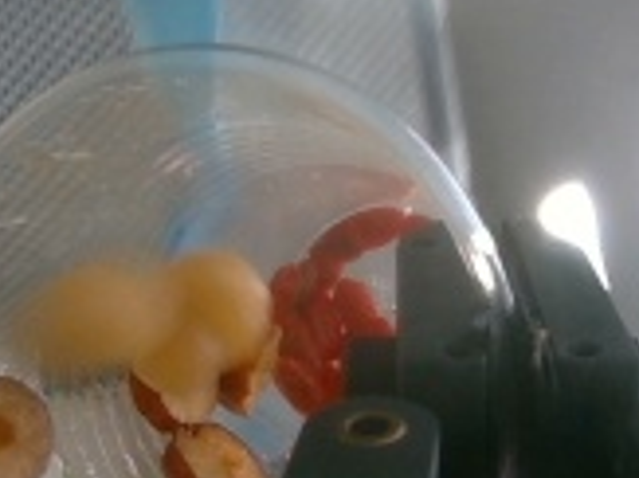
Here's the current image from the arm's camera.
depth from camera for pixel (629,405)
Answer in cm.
7.4

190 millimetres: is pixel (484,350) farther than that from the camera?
No

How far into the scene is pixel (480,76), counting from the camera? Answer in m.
2.393

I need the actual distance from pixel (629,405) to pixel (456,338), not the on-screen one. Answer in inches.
0.7

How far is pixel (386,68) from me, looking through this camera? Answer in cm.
20.4

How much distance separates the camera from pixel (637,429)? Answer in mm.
69

